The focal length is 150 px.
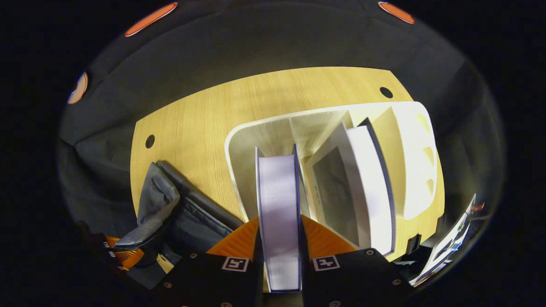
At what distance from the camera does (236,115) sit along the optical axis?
395mm

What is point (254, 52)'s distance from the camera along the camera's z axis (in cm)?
29.9

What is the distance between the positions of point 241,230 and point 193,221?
25.8 cm

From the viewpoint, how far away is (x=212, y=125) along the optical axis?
394mm

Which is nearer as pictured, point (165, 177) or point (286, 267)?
point (286, 267)

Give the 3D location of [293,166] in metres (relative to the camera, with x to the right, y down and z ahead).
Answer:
(0.019, 0.014, 0.138)

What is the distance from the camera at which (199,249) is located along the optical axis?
10.19 inches

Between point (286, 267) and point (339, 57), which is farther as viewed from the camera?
point (339, 57)

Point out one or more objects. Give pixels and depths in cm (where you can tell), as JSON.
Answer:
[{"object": "white bookshelf", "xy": [414, 141]}, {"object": "thick blue-covered book", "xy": [278, 207], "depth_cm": 12.5}]

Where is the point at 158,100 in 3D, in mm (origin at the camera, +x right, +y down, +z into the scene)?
(-408, -219, 386)

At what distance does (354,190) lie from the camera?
0.395ft

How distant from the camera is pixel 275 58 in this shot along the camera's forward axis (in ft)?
1.119

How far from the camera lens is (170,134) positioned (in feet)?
1.334

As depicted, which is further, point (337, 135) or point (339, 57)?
point (339, 57)

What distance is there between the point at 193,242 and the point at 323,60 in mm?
673

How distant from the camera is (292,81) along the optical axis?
404 mm

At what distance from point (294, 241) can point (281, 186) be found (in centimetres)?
6.1

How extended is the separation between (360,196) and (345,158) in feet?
0.141
